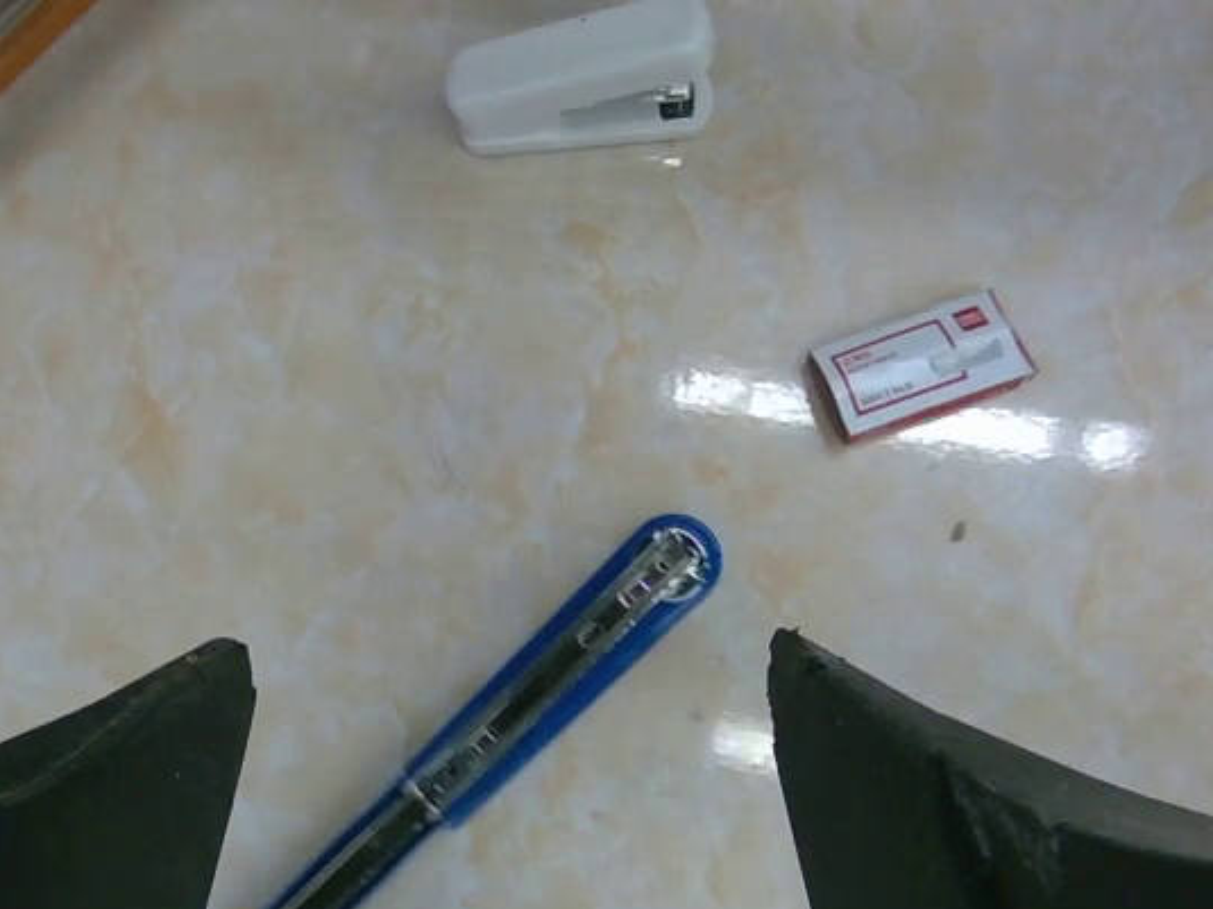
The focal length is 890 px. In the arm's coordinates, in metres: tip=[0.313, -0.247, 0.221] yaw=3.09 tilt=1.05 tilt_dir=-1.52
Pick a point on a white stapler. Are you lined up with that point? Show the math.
White stapler: at (620, 73)
Where the gripper would land if lowered vertically: (597, 682)
Offset right in the picture ≈ 0.017 m
Offset up in the picture ≈ 0.223 m
Picture right, in the arm's axes = (cos(yaw), sin(yaw)) = (cos(3.09), sin(3.09)) = (-0.999, 0.052)
Picture up, in the arm's axes = (-sin(yaw), cos(yaw)) = (-0.052, -0.999)
Move = offset right * picture right + offset up * picture up = 0.017 * (-0.999, 0.052) + 0.223 * (-0.052, -0.999) = (-0.029, -0.222) m
New position = tip + move = (0.313, -0.247) + (-0.029, -0.222) = (0.284, -0.469) m
Length of the move = sqrt((-0.029)^2 + (-0.222)^2) = 0.224 m
Lined up (within 0.02 m)? 0.224 >= 0.02, so no
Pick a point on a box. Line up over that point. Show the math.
Box: at (908, 372)
Where the gripper would land if lowered vertically: (597, 682)
Offset right in the picture ≈ 0.118 m
Offset up in the picture ≈ 0.113 m
Picture right, in the arm's axes = (cos(yaw), sin(yaw)) = (cos(3.09), sin(3.09)) = (-0.999, 0.052)
Picture up, in the arm's axes = (-sin(yaw), cos(yaw)) = (-0.052, -0.999)
Move = offset right * picture right + offset up * picture up = 0.118 * (-0.999, 0.052) + 0.113 * (-0.052, -0.999) = (-0.124, -0.107) m
New position = tip + move = (0.313, -0.247) + (-0.124, -0.107) = (0.189, -0.354) m
Length of the move = sqrt((-0.124)^2 + (-0.107)^2) = 0.164 m
Lined up to begin with (within 0.02 m)? 0.164 >= 0.02, so no
